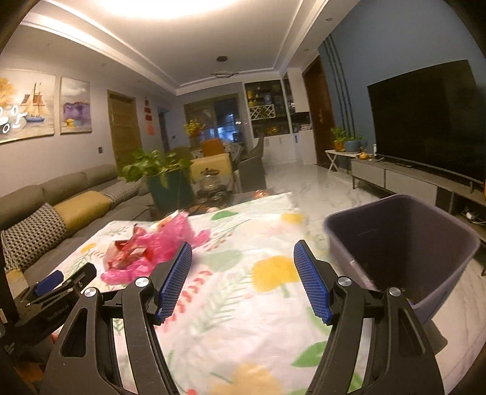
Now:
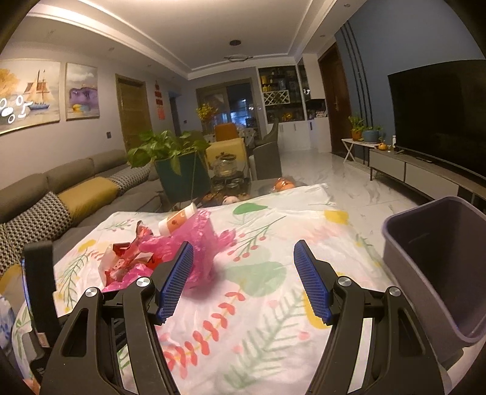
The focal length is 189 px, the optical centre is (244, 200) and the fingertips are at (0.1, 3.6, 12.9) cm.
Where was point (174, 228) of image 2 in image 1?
[162, 229]
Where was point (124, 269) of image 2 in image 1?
[123, 262]
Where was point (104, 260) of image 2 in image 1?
[108, 253]
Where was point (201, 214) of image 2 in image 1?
[182, 214]
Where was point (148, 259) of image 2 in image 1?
[143, 252]
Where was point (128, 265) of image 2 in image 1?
[127, 258]
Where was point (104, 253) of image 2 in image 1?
[107, 250]
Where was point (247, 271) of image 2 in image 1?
[215, 257]
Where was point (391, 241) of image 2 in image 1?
[331, 234]
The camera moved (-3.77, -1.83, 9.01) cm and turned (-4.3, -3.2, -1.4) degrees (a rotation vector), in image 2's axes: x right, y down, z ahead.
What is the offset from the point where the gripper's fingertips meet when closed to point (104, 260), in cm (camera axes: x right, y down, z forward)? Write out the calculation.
In image 1: (108, 253)
Lens distortion: noticeable, but triangulation still works here
Corrected for the turn = (108, 253) rotated by (4.3, 3.2, 1.4) degrees = (125, 233)
Parallax in y = 233 − 260 = -27 px
Pixels from centre = 233 − 200 = 33 px
Depth = (focal length × move down − pixels from centre × move ahead) ÷ parallax = (189 × (-1.83) − 33 × 9.01) ÷ (-27) = (-345.87 − 297.33) ÷ (-27) = -643.2 ÷ (-27) = 23.8 cm
Right of the camera ≈ -23.2 cm
Down from the camera ≈ 9.9 cm
Offset = (right, down, depth) − fingertips = (-23.2, 9.9, 23.8) − (0.1, 3.6, 12.9) = (-23.3, 6.3, 10.9) cm
Between the fingers? no
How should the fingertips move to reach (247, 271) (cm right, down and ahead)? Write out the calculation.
In image 1: (215, 257)
Lens distortion: small
Corrected for the turn = (215, 257) rotated by (4.3, 3.2, 1.4) degrees = (225, 241)
Parallax in y = 241 − 271 = -30 px
Pixels from centre = 241 − 200 = 41 px
Depth = (focal length × move down − pixels from centre × move ahead) ÷ parallax = (189 × (-1.83) − 41 × 9.01) ÷ (-30) = (-345.87 − 369.41) ÷ (-30) = -715.28 ÷ (-30) = 23.8 cm
Right of the camera ≈ 0.4 cm
Down from the camera ≈ 9.4 cm
Offset = (right, down, depth) − fingertips = (0.4, 9.4, 23.8) − (0.1, 3.6, 12.9) = (0.3, 5.8, 10.9) cm
Between the fingers? no
